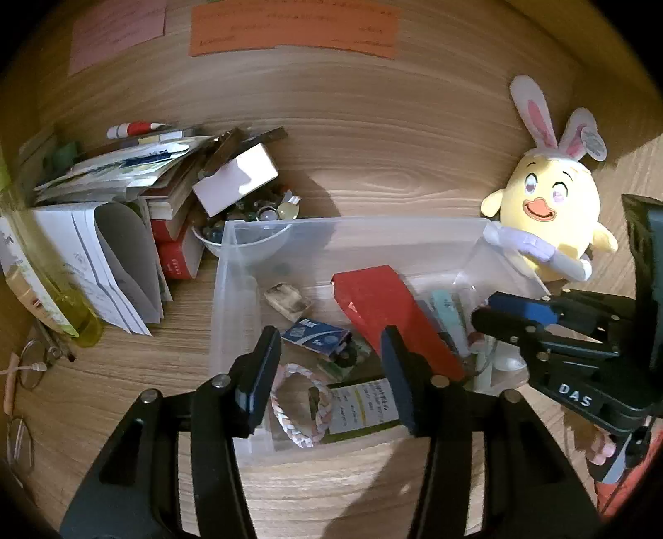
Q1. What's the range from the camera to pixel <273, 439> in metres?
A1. I'd say 0.144m.

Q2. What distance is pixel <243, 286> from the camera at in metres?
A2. Somewhere near 0.201m.

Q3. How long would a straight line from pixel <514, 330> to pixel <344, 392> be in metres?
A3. The distance is about 0.113m.

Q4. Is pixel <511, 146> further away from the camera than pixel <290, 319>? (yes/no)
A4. Yes.

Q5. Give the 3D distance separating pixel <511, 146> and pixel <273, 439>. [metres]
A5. 0.449m or so.

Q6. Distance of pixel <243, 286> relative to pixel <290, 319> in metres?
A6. I'd say 0.048m.

